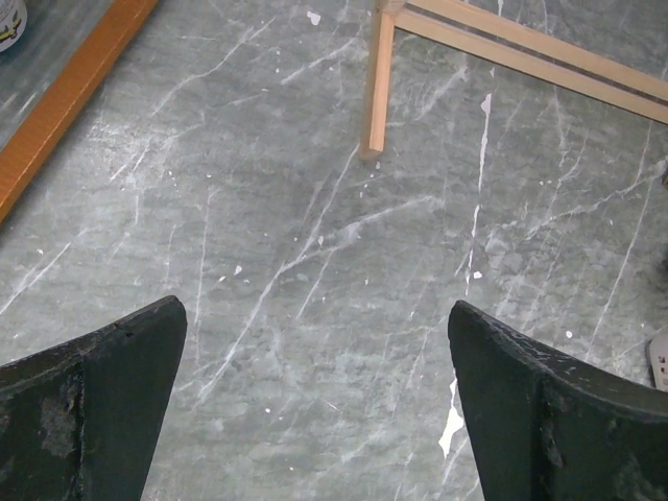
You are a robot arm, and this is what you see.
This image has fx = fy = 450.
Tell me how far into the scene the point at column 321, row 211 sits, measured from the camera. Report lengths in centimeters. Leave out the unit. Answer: 35.3
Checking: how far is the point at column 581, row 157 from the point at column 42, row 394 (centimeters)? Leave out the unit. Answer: 50.0
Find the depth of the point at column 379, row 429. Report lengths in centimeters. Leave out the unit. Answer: 34.2
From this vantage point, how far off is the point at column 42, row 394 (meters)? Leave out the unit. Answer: 0.076
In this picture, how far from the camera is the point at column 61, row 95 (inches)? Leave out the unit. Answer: 11.1
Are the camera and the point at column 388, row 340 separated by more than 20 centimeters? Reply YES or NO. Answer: YES
